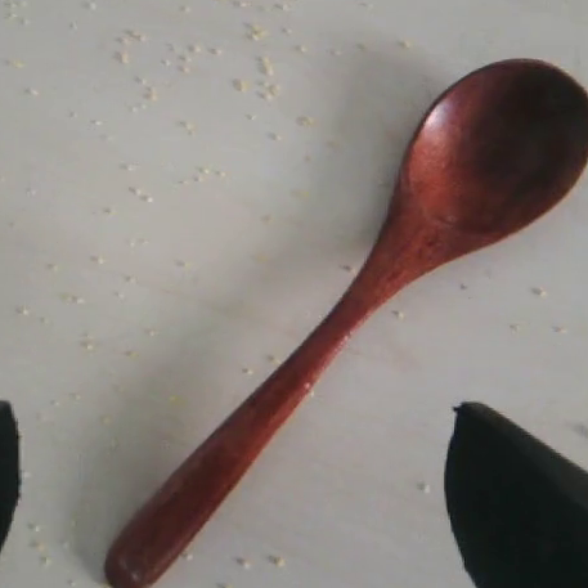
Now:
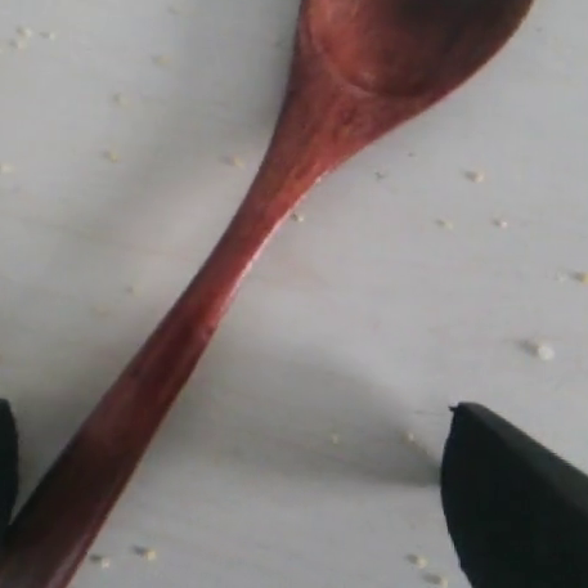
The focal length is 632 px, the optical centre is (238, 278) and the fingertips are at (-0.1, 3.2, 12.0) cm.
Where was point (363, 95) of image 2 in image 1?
[443, 227]
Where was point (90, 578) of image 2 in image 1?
[233, 574]
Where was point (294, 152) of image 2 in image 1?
[387, 262]
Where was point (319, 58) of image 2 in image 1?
[413, 197]
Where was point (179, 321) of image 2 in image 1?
[289, 371]
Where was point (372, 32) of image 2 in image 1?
[454, 183]
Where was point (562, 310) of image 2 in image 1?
out of view
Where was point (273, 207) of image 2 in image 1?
[368, 299]
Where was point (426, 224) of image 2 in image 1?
[499, 327]
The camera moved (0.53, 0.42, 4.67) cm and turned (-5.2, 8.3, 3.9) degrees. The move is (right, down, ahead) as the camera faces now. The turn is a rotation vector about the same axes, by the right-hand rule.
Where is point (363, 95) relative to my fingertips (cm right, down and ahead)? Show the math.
In image 1: (443, 227)
Lens distortion: small
Corrected for the turn = (443, 227) rotated by (5.2, -8.3, -3.9) degrees = (342, 161)
Parallax in y = 161 - 95 = 66 px
Pixels from centre = 161 - 278 = -117 px
Depth = (focal length * move down - pixels from centre * move ahead) / parallax = (632 * 0.42 - (-117) * 4.67) / 66 = (265.44 - (-546.39)) / 66 = 811.83 / 66 = 12.3 cm
Right of the camera = (x - centre x) * depth / focal length = (363 - 238) * 12.3 / 632 = 2.4 cm
Down from the camera = (y - centre y) * depth / focal length = (95 - 278) * 12.3 / 632 = -3.6 cm
Offset = (right, down, depth) - fingertips = (2.4, -3.6, 12.3) - (-0.1, 3.2, 12.0) = (2.5, -6.8, 0.3) cm
If I closed now, would that point be between the fingertips? no
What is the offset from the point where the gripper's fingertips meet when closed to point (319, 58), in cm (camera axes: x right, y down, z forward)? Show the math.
In image 1: (413, 197)
Lens distortion: small
Corrected for the turn = (413, 197) rotated by (5.2, -8.3, -3.9) degrees = (312, 132)
Parallax in y = 132 - 58 = 74 px
Pixels from centre = 132 - 278 = -146 px
Depth = (focal length * move down - pixels from centre * move ahead) / parallax = (632 * 0.42 - (-146) * 4.67) / 74 = (265.44 - (-681.82)) / 74 = 947.26 / 74 = 12.8 cm
Right of the camera = (x - centre x) * depth / focal length = (319 - 238) * 12.8 / 632 = 1.6 cm
Down from the camera = (y - centre y) * depth / focal length = (58 - 278) * 12.8 / 632 = -4.5 cm
Offset = (right, down, depth) - fingertips = (1.6, -4.5, 12.8) - (-0.1, 3.2, 12.0) = (1.7, -7.7, 0.8) cm
If I closed now, would that point be between the fingertips? no
